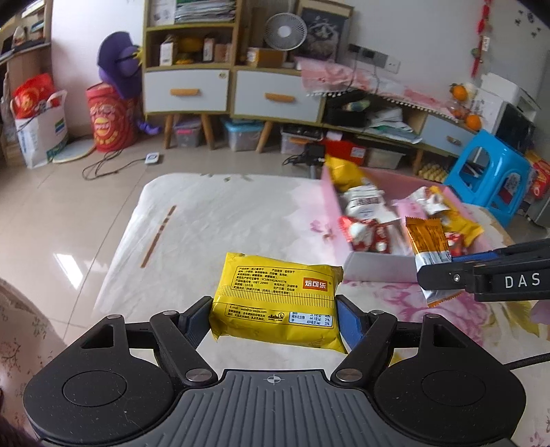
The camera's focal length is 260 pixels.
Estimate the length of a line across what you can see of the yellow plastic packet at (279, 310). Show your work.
Physical size ≈ 4.5 cm
Edges: (276, 343), (285, 261)
Size in pixels = √((285 − 276)² + (343 − 261)²) = 82 px
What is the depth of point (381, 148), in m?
1.179
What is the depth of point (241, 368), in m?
0.203
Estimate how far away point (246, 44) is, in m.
0.873
